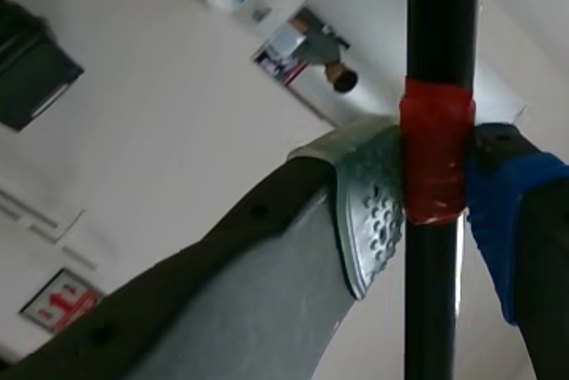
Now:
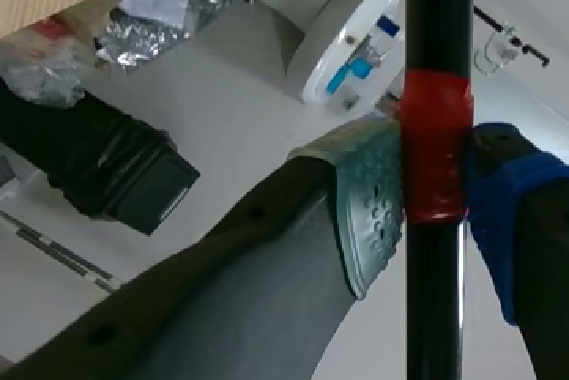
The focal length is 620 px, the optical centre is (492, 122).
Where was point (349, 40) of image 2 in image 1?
out of view
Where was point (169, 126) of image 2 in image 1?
[48, 13]
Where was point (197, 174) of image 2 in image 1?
[80, 70]
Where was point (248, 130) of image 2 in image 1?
[143, 29]
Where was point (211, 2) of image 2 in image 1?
out of view
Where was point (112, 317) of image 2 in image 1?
on the gripper
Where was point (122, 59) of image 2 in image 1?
out of view
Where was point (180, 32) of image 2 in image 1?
out of view
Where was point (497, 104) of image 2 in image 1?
hidden
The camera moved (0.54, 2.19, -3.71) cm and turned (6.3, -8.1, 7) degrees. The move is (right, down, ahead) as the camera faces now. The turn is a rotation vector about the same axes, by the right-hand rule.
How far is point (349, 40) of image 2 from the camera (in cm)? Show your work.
In image 1: out of view, so can't triangulate
Depth ≈ 217.2 cm
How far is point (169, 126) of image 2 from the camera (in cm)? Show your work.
In image 1: (48, 13)
Lens distortion: too large to triangulate
Depth ≈ 216.6 cm
